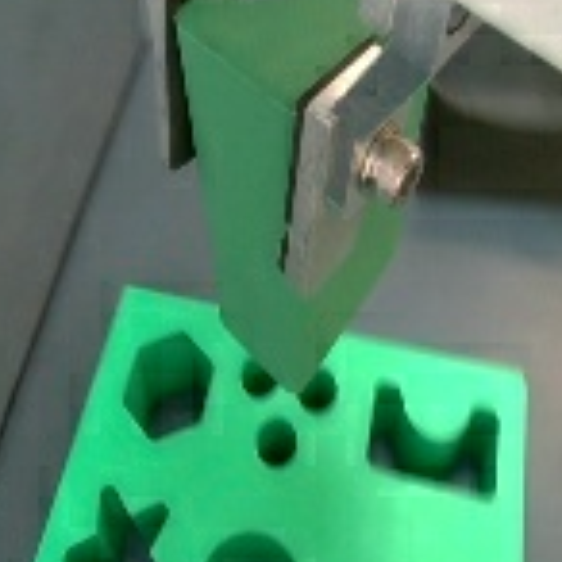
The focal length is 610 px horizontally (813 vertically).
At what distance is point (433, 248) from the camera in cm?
42.8

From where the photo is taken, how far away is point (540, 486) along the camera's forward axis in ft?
1.156

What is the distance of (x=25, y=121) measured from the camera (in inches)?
16.94

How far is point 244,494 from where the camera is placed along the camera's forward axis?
30.7 centimetres

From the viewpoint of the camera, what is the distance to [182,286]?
1.392ft

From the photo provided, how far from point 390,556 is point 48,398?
234mm

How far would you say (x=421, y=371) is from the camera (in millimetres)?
333

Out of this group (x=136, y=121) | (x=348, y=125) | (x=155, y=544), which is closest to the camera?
(x=348, y=125)

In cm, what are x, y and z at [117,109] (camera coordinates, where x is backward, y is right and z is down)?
(-50.7, -14.0, -11.0)

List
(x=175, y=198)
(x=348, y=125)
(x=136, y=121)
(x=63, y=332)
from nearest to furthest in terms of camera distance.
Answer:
(x=348, y=125) < (x=63, y=332) < (x=175, y=198) < (x=136, y=121)

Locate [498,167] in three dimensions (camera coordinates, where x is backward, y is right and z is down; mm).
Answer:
(-422, 143, -56)

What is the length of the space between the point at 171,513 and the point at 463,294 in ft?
0.726

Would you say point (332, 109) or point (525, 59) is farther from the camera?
point (525, 59)

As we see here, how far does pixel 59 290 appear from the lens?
0.428 meters

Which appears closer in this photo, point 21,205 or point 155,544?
point 155,544

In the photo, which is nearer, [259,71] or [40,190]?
[259,71]

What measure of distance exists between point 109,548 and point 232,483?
7.7cm

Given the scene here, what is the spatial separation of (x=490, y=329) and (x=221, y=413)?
182 millimetres

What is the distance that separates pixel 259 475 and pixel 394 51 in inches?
9.13

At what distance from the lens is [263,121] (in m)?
0.126

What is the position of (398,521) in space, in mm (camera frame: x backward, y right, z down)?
(-298, 57, 88)

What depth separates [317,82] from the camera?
4.76 inches

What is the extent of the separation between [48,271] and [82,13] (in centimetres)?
17.2
